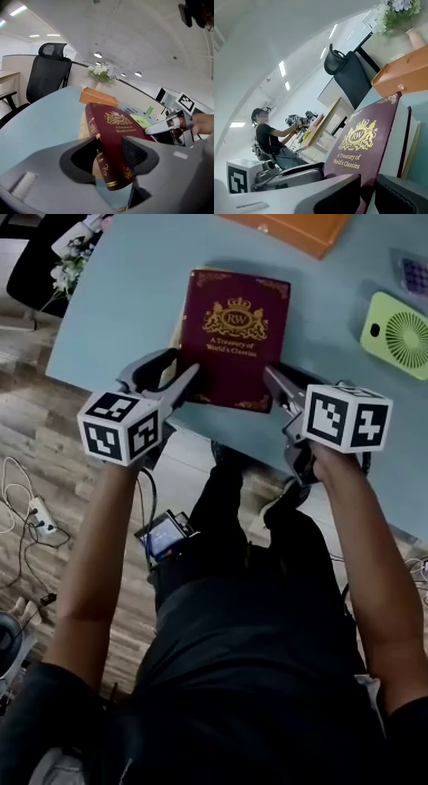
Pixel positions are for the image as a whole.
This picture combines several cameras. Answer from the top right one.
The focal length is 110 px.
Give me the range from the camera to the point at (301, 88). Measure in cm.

606.4

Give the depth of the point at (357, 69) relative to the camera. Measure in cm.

66.9

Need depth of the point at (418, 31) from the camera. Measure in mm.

310

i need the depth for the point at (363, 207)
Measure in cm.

7.6

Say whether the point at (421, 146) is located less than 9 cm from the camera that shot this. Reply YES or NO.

NO

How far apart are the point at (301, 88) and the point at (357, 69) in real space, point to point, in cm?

559.6

